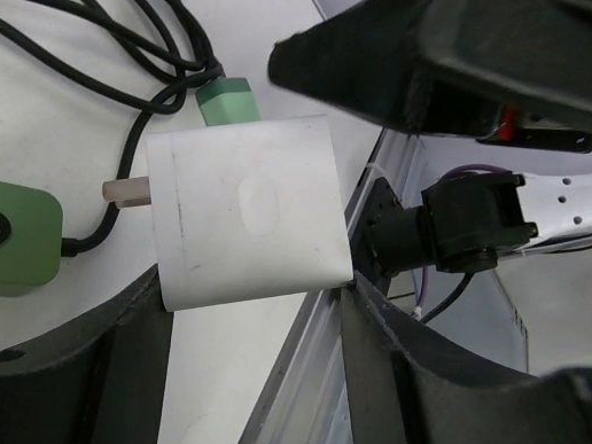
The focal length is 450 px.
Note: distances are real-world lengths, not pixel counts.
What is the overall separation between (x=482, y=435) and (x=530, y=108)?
0.083m

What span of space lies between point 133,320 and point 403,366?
0.058 m

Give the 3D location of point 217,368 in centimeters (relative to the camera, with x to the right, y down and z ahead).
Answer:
(-5.1, 9.6, 29.1)

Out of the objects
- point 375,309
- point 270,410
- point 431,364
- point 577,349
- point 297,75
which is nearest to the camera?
point 431,364

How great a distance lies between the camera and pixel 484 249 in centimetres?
39.2

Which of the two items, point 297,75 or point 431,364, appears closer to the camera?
point 431,364

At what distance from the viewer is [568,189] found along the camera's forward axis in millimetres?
393

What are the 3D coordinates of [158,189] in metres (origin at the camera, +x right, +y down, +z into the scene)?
(-0.038, -0.009, 0.124)

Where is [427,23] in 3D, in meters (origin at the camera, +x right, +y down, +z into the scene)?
(0.026, -0.040, 0.091)

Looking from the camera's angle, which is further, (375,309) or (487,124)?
(487,124)

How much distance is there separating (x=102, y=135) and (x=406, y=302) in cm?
37.1

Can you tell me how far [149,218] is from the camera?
11.09 inches

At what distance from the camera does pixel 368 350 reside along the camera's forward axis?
0.326 feet

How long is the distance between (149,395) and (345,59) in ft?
0.447

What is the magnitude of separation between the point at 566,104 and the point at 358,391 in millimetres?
83

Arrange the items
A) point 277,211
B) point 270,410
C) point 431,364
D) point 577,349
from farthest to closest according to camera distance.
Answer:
point 577,349 > point 270,410 > point 277,211 > point 431,364

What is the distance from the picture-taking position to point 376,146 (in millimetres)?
585

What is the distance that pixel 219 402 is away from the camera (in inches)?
11.25

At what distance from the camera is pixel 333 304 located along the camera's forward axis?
0.402m

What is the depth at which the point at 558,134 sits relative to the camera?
6.39 inches

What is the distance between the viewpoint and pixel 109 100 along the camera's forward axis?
11.05 inches

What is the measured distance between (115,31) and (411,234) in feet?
1.018

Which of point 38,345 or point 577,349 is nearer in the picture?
point 38,345
